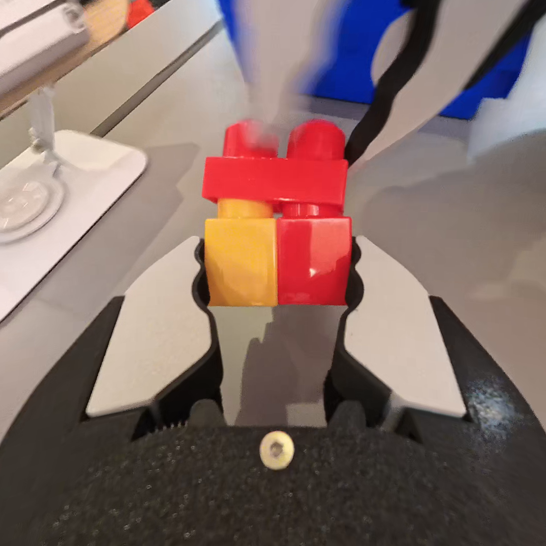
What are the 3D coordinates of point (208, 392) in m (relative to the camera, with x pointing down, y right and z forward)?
(0.031, -0.017, 0.076)

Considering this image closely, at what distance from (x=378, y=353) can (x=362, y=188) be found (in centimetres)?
20.7

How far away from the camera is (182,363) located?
7.0 centimetres

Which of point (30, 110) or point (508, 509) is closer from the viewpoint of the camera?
point (508, 509)

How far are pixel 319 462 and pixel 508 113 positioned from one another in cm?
37.1

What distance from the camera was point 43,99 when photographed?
0.226 meters

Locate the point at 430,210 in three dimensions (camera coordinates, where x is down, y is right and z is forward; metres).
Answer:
(-0.053, 0.133, 0.225)

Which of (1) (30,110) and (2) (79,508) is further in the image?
(1) (30,110)

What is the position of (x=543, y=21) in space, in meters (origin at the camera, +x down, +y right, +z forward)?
(-0.326, 0.352, 0.329)

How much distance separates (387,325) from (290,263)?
5.0 centimetres

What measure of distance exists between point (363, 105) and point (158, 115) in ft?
0.820

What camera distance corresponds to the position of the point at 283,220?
11.6 centimetres

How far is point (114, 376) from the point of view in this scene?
0.222 ft

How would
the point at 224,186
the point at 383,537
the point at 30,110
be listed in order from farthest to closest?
the point at 30,110 → the point at 224,186 → the point at 383,537

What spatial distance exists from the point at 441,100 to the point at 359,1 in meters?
0.200

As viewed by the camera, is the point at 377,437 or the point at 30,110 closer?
the point at 377,437

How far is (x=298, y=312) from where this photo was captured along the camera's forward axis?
0.663ft

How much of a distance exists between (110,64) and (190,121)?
22.8 cm

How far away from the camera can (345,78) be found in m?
0.281

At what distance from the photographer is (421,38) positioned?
90mm

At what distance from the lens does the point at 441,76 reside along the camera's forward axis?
0.306ft

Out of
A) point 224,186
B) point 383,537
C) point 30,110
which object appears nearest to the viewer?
point 383,537

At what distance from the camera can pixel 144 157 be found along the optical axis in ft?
0.982
